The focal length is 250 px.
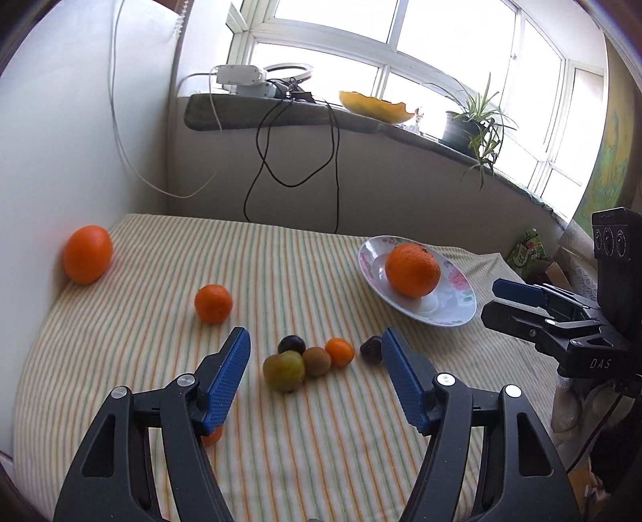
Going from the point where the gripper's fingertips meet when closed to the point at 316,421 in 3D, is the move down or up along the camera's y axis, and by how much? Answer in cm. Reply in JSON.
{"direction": "down", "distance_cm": 8.5}

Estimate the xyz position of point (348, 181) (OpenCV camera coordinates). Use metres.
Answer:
(0.074, -0.199, 0.551)

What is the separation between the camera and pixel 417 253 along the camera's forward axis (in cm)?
28.2

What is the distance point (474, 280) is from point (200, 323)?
1.445ft

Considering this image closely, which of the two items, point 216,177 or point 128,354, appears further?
point 216,177

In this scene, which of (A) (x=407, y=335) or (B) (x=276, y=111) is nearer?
(A) (x=407, y=335)

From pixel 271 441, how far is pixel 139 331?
0.156 m

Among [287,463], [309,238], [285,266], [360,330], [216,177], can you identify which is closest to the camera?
[287,463]

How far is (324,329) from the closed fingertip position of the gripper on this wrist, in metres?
0.120

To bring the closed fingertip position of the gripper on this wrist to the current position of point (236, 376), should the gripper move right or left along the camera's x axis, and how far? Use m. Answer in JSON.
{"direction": "left", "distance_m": 0.034}

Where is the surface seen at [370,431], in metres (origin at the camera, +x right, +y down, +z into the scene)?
(0.044, 0.132, 0.165)

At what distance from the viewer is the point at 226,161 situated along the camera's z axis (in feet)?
1.566

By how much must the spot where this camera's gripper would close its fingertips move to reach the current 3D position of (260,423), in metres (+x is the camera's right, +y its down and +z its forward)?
(-0.042, 0.082, 0.025)

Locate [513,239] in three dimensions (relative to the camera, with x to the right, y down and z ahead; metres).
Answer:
(0.767, -0.107, 0.735)

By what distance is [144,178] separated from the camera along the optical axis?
37.1cm

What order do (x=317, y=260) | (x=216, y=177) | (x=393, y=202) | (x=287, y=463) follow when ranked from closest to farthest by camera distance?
(x=287, y=463)
(x=317, y=260)
(x=216, y=177)
(x=393, y=202)

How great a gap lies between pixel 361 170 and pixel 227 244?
0.367 m

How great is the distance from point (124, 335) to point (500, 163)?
2.073 meters

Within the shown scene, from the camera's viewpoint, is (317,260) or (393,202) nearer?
(317,260)

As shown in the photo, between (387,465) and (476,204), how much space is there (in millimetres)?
736

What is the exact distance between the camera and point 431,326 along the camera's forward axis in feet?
0.917

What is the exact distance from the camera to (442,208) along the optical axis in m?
0.624

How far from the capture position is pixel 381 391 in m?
0.197

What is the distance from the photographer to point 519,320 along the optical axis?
0.111m

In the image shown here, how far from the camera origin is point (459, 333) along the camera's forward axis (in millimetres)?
278

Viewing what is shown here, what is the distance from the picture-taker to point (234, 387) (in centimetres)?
9.1

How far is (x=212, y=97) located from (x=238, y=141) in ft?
0.395
